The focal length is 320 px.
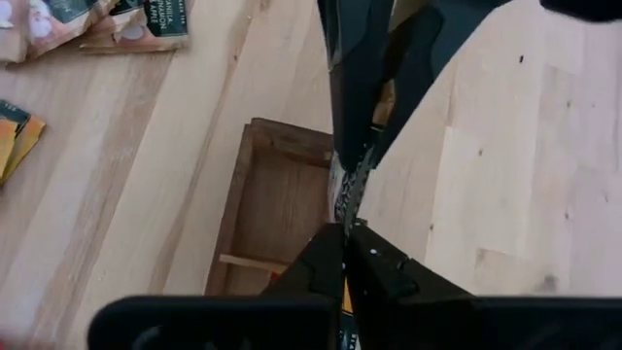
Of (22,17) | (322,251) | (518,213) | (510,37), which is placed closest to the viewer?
(322,251)

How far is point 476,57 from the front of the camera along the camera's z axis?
300 millimetres

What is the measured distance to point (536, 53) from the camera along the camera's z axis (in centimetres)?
31.5

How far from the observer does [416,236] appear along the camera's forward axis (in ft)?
0.84

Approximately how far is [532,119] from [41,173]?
1.339 ft

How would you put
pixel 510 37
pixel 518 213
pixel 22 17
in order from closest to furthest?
pixel 22 17, pixel 518 213, pixel 510 37

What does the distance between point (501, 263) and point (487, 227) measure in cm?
3.3

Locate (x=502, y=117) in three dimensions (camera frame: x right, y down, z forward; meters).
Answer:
(0.178, -0.057, 0.294)

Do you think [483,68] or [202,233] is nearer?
[202,233]

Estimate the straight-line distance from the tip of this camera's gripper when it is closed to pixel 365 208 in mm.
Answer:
148

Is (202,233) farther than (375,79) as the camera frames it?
Yes

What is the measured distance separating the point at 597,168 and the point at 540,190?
72 mm

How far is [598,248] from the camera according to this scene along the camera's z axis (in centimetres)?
29.0

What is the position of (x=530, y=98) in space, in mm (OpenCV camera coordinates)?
(211, -77, 304)

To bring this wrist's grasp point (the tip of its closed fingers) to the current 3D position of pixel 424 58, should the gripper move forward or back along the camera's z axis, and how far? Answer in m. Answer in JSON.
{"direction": "back", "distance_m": 0.020}

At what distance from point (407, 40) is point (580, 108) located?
0.33 metres

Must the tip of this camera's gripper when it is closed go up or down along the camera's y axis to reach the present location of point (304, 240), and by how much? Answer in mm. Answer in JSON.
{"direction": "down", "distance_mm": 29}

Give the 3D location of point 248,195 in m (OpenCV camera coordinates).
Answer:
(-0.049, 0.014, 0.237)

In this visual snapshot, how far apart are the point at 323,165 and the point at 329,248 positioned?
0.16 metres

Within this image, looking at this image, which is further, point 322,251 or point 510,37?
point 510,37

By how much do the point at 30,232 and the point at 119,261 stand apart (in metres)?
0.06

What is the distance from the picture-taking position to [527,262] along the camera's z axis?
0.27m

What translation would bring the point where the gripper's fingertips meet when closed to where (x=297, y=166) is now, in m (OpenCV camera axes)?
(-0.022, -0.027, 0.137)

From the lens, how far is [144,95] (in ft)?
0.77

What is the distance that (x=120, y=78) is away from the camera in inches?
9.19

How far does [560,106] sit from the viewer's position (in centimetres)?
31.0

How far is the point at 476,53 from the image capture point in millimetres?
301
